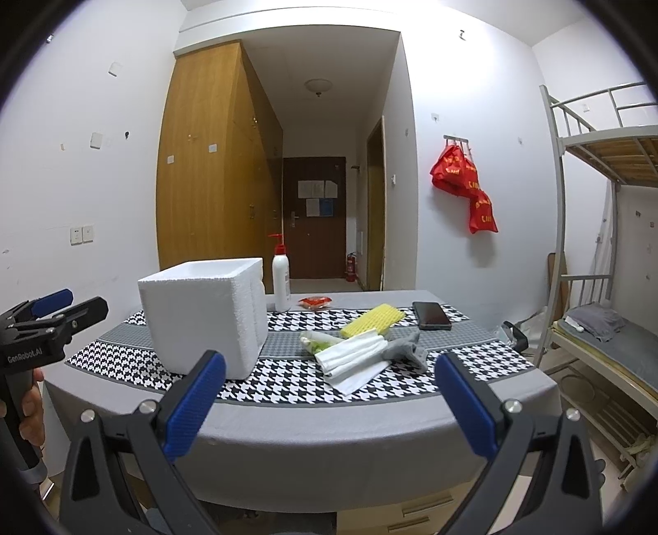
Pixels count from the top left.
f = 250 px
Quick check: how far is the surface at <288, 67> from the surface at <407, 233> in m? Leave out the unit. 2.00
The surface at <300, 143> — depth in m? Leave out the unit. 3.74
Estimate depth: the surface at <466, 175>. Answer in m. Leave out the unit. 1.31
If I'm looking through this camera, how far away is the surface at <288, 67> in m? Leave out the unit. 1.80
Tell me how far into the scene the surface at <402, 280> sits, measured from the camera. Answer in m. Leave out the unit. 1.85
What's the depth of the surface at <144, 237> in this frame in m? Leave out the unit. 1.39
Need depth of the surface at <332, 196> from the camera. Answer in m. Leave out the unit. 3.97
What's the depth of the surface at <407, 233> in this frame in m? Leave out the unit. 1.71
